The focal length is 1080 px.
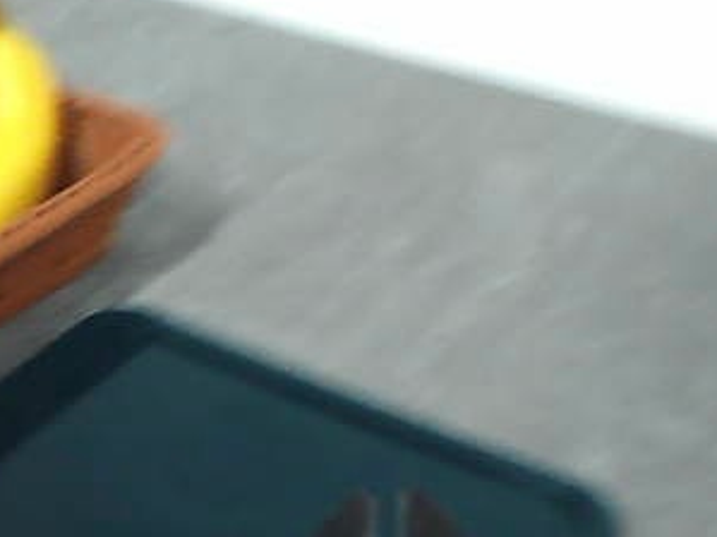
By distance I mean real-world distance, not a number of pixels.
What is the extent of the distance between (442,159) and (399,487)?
0.945ft

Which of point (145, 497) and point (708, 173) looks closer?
point (145, 497)

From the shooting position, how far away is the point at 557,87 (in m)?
0.758

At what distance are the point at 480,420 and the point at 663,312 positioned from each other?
0.133m

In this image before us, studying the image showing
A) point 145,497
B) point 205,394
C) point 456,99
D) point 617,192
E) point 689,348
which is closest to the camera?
point 145,497

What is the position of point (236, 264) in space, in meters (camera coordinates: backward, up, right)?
(-0.575, 0.002, -0.065)

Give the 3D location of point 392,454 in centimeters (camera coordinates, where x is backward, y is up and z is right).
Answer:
(-45.8, -7.9, 1.4)

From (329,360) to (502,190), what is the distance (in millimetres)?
194

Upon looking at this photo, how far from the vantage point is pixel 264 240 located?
59.6 centimetres

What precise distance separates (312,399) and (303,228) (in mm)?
147

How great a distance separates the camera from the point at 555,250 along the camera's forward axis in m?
0.601

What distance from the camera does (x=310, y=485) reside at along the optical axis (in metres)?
0.442

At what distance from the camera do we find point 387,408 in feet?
1.577

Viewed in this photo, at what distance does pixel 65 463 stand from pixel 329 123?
1.098 feet

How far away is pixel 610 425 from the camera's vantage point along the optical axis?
48.3 centimetres

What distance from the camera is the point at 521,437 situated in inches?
18.68

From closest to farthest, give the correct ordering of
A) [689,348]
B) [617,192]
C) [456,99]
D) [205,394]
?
[205,394] → [689,348] → [617,192] → [456,99]

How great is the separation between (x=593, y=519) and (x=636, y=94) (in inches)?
15.27

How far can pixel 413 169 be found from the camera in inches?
26.36

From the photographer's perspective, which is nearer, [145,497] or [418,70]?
[145,497]

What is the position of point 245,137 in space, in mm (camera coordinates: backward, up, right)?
(-694, 84, -72)

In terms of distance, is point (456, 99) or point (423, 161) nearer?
point (423, 161)

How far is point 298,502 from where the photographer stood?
434 mm
